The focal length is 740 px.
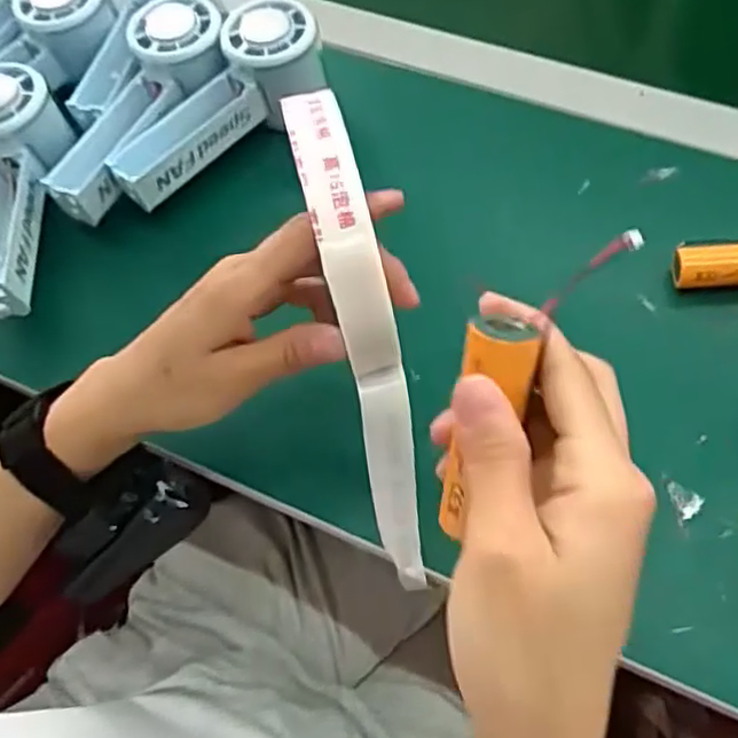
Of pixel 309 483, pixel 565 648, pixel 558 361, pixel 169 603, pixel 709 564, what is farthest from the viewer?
pixel 169 603

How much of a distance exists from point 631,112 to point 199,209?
0.944ft

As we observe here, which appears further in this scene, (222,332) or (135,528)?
(135,528)

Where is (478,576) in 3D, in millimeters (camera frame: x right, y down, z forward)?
(29, 53, 186)

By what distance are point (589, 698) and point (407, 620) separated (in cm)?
37.1

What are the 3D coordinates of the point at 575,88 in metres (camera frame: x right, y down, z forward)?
(0.138, -0.185, 0.476)

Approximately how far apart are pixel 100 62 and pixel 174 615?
0.360 m

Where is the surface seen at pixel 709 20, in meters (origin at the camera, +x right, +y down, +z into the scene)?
(0.471, -0.480, 0.970)

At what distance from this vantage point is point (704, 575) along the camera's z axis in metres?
0.326

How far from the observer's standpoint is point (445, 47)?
0.500 m

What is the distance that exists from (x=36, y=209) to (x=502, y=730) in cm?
39.5

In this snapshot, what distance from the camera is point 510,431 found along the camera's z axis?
202mm

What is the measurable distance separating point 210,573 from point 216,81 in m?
0.320

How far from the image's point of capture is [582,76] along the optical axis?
1.558ft

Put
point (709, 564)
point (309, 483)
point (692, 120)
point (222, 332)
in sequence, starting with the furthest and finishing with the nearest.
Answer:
point (692, 120)
point (309, 483)
point (709, 564)
point (222, 332)

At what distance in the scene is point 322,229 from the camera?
0.833 feet

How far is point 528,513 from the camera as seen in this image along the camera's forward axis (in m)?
0.188

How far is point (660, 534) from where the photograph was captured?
33.8 cm

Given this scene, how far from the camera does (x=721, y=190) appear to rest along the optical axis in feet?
1.360

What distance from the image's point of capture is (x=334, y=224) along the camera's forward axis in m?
0.254

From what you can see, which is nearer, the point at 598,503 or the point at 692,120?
the point at 598,503

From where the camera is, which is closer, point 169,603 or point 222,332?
point 222,332

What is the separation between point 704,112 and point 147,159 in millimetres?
347
